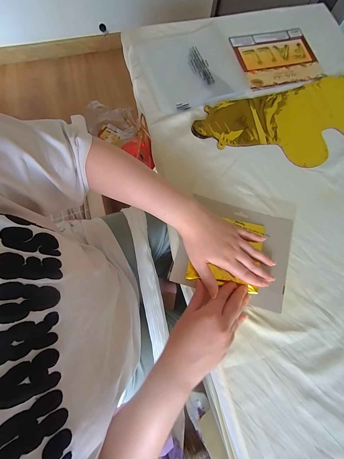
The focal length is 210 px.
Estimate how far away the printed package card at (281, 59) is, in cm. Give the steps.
Endpoints: (240, 65), (313, 51)
Actual size ≈ 17.5 cm
Size in the image = √((313 − 240)² + (65 − 51)²) = 74 px
Depth = focal length × actual size / size in the image = 210 × 17.5 / 74 = 49.7 cm
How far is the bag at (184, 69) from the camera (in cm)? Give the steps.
Endpoints: (147, 81), (236, 58)
Actual size ≈ 20.8 cm
Size in the image = √((236 − 147)² + (81 − 58)²) = 92 px
Depth = focal length × actual size / size in the image = 210 × 20.8 / 92 = 47.5 cm
